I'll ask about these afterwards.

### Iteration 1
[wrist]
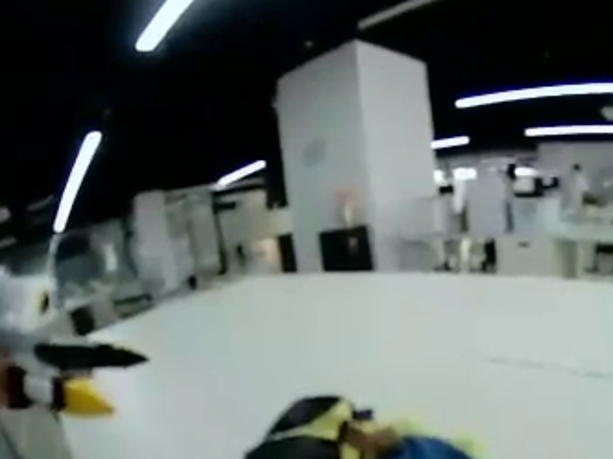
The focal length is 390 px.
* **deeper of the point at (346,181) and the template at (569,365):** the point at (346,181)
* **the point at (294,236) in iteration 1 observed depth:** 3.6 m
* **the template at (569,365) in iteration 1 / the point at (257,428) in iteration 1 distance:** 0.5 m

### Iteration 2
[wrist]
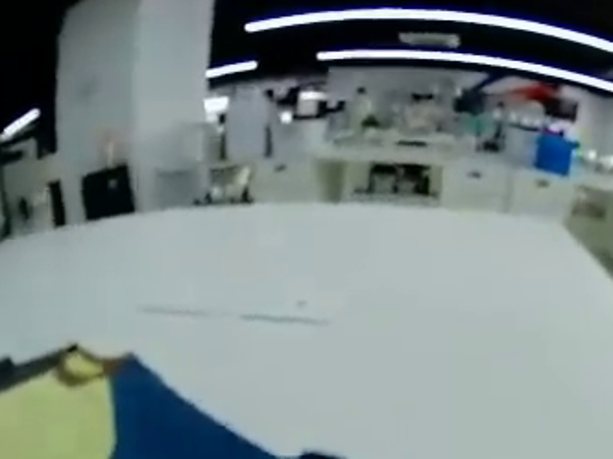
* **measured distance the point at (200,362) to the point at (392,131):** 5.5 m
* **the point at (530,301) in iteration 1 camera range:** 0.8 m
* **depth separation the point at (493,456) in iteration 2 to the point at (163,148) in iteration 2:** 2.7 m
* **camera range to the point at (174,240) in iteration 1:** 6.2 m
